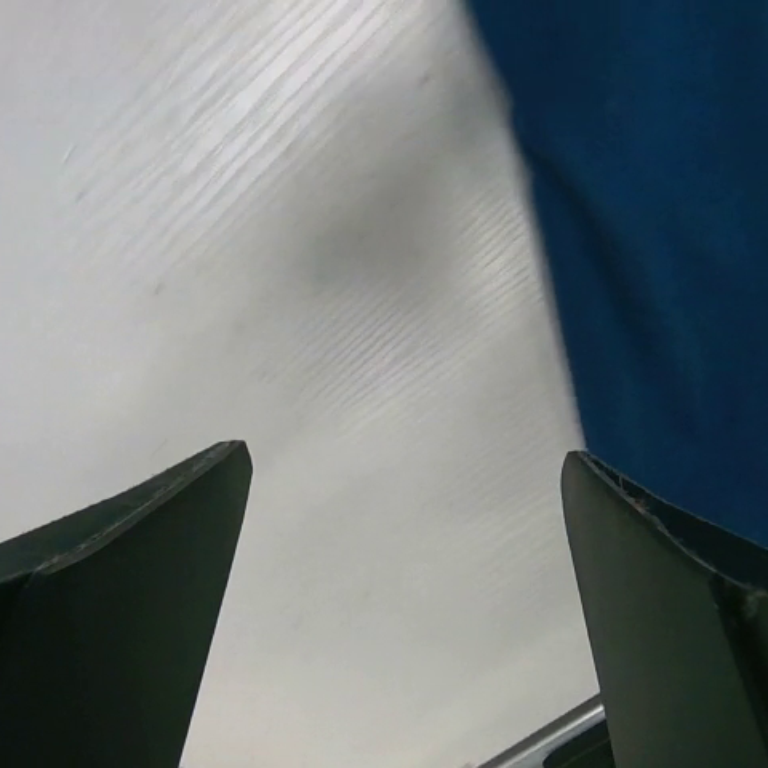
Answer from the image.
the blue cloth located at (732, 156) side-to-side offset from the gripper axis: right 4 in
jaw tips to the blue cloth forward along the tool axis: 4 in
